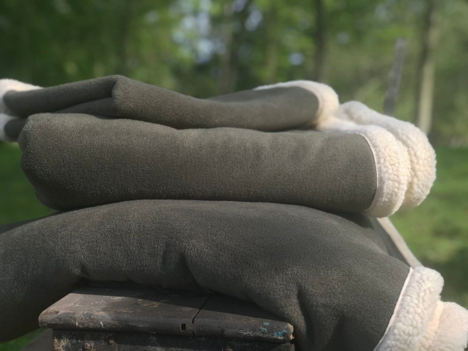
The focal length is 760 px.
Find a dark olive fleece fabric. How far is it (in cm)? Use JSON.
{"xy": [193, 164], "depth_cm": 81.9}
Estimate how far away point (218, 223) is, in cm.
76.5
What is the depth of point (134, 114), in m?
0.851
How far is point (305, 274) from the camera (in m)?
0.716
